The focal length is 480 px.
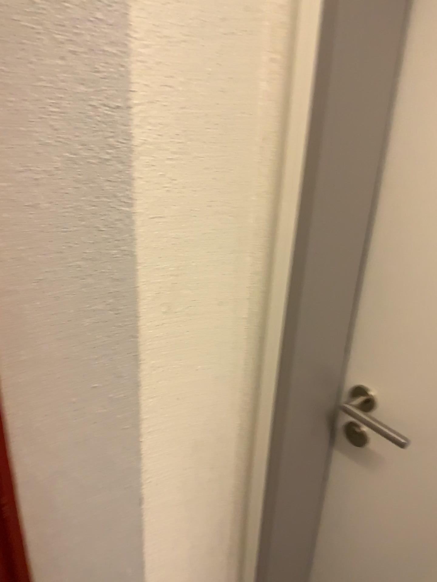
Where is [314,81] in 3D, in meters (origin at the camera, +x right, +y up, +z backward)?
(0.13, 0.28, -0.67)

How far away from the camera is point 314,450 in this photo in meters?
1.00

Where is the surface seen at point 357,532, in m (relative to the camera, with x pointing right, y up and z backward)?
(0.30, -0.52, -1.02)

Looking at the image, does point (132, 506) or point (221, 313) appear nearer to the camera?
point (132, 506)

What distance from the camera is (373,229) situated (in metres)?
0.82

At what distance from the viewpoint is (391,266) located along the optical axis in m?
0.82

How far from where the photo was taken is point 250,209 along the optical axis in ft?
2.64

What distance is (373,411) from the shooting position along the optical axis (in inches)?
35.8

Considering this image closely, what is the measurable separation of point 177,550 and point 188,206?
0.67 meters

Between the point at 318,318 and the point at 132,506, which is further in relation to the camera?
the point at 318,318

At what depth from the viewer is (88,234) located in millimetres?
595

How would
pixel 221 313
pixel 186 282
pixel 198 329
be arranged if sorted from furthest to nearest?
1. pixel 221 313
2. pixel 198 329
3. pixel 186 282

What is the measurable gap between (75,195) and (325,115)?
0.37m

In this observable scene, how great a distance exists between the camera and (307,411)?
934mm

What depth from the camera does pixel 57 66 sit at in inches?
21.1

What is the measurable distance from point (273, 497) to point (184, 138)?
0.75 meters

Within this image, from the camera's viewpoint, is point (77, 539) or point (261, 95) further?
point (77, 539)

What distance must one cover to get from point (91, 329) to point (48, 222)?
153mm

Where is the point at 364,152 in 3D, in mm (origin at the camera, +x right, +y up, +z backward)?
(230, 208, -761)

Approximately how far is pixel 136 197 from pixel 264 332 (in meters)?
0.43

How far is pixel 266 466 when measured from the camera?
3.10 ft

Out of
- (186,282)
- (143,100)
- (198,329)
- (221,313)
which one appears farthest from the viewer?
(221,313)

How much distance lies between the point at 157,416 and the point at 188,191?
33 centimetres
